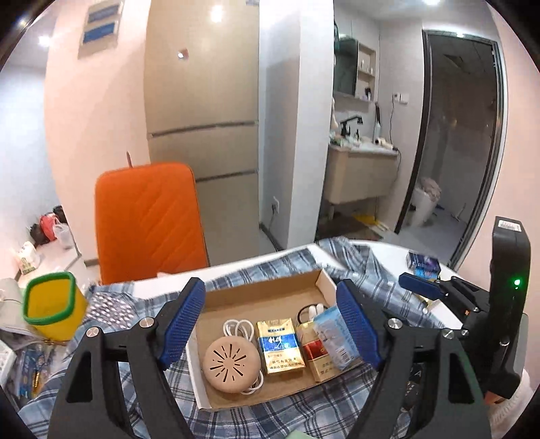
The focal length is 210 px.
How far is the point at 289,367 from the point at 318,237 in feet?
5.249

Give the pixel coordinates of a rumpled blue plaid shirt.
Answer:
(303, 415)

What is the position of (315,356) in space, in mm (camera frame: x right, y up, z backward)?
(60, -171, -227)

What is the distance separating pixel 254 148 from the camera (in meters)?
0.955

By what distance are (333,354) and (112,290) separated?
41.9 cm

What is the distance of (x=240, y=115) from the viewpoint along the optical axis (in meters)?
0.842

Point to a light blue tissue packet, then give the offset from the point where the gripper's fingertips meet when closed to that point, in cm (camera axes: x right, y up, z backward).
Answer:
[332,337], offset (7.9, -10.4, -9.0)

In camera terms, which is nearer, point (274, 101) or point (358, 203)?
point (274, 101)

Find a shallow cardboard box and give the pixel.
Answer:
[263,293]

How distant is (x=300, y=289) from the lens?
0.364m

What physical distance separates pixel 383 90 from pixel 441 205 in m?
2.270

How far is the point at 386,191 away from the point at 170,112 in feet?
5.838

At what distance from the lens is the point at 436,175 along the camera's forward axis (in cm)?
243.1

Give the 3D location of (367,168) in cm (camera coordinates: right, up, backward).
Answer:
(74.4, 43.0, -139.8)

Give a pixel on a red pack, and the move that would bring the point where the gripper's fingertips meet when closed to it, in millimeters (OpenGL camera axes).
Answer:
(313, 358), offset (58, -138, -95)

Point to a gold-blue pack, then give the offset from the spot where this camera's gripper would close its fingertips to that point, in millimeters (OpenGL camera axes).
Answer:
(278, 347), offset (13, -135, -122)

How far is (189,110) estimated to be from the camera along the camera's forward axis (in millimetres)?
737

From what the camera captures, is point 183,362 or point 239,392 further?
point 183,362

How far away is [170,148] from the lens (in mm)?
785

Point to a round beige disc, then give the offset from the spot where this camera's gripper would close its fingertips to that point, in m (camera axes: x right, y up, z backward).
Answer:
(231, 366), offset (-0.047, -0.143, -0.085)

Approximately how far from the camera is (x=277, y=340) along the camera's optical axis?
0.263 m

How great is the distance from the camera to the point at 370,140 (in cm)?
172.2

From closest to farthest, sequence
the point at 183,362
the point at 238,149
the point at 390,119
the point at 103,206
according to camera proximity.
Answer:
the point at 183,362, the point at 103,206, the point at 238,149, the point at 390,119
